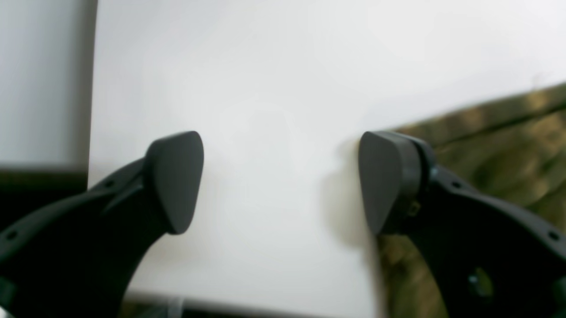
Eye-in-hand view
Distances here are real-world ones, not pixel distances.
What's the as-the-crow-flies distance from the spot at (423, 156) to the spot at (171, 165)?
Answer:
8.1 centimetres
The spot at (191, 135) is how far from the camera?
Answer:
9.6 centimetres
The spot at (171, 165) is how far from the camera?
Answer:
8.1 centimetres
Which of the spot at (388, 249) and the spot at (260, 90) is at the front, depth-wise?
Answer:
the spot at (388, 249)
Who is nearer to the camera, the spot at (423, 156) or the spot at (28, 39)?
Answer:
the spot at (423, 156)
how far away is the spot at (472, 21) from the camera in this shot
Answer:
18.6 centimetres
Please give distance of the spot at (260, 90) from the spot at (388, 249).
Answer:
18.4 centimetres
